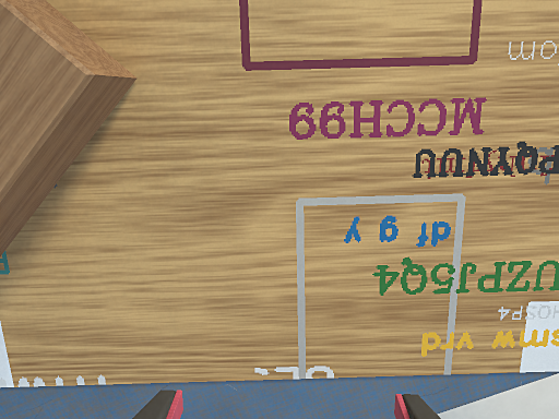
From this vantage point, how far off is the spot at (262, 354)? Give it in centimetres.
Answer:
19.9 centimetres
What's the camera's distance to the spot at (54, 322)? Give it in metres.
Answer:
0.194 metres
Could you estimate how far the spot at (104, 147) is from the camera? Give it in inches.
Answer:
6.9 inches
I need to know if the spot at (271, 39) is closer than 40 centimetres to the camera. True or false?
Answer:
True
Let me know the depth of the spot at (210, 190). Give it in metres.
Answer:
0.180 metres
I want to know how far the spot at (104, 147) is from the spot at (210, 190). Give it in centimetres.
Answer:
4.4 centimetres
